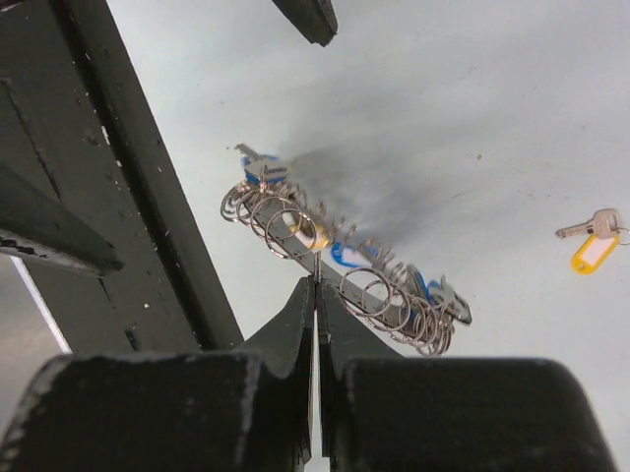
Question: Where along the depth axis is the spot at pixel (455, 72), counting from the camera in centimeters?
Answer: 30.5 centimetres

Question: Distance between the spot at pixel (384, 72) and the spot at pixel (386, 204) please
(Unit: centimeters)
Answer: 10.7 centimetres

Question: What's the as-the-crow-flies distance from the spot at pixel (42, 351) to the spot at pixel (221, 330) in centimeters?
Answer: 17.5 centimetres

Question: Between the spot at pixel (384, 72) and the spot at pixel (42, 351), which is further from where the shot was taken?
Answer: The spot at pixel (42, 351)

